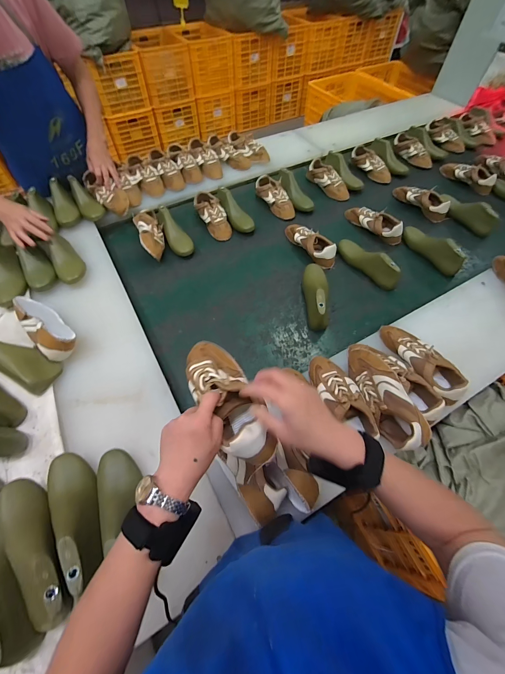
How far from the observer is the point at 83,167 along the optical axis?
3.347 feet

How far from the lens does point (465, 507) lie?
1.024 feet

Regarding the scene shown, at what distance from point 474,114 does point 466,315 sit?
1.352 m

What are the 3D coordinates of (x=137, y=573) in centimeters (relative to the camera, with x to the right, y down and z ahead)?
(-11.6, 23.7, 28.1)

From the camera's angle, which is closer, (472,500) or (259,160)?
(472,500)

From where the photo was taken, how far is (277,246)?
0.959 metres

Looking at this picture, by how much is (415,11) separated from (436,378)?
2510 millimetres

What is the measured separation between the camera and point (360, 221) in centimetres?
99.6

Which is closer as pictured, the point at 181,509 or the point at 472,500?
the point at 181,509

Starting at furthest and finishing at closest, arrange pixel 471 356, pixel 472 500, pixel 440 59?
1. pixel 440 59
2. pixel 471 356
3. pixel 472 500

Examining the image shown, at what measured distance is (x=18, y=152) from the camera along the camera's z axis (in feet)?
3.008

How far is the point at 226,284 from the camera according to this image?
2.886ft

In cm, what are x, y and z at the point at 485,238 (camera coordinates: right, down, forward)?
(82.1, -34.7, 98.5)

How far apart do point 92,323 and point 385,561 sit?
42.98 inches

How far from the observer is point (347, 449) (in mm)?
320

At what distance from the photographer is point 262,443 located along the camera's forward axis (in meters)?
0.366

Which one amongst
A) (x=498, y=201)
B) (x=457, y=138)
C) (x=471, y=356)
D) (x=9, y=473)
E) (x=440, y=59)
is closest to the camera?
(x=9, y=473)

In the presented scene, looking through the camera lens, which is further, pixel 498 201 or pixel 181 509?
pixel 498 201

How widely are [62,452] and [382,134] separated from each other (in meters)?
1.717

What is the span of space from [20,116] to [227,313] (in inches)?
33.51

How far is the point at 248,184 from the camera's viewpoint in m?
1.170

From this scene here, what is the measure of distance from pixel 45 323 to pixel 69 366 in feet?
0.374

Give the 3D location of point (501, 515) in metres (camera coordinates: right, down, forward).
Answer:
(0.560, 0.400, 0.629)
